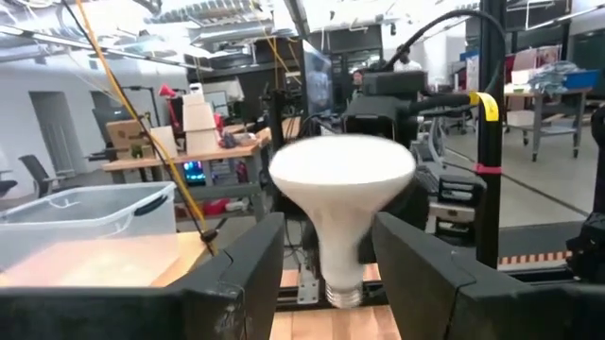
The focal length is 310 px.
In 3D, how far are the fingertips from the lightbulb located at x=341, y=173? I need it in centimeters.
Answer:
7.6
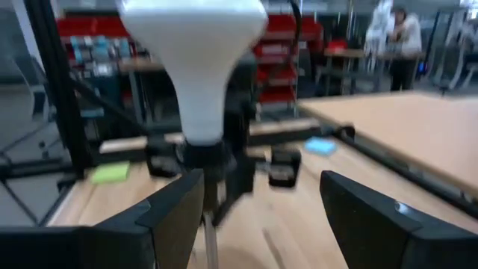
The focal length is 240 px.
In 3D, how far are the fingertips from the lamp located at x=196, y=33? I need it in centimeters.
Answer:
9.9
